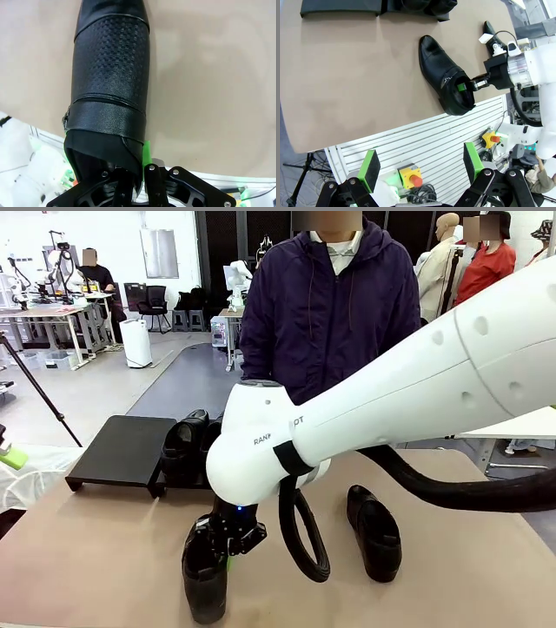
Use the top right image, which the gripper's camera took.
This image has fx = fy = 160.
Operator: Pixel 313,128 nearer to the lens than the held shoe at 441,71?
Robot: yes
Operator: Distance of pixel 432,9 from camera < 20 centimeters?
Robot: no
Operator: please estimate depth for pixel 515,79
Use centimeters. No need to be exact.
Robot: 31 centimeters
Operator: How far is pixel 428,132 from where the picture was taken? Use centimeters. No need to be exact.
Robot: 66 centimeters
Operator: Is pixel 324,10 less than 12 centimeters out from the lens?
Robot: no
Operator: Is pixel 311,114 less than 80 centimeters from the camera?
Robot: yes
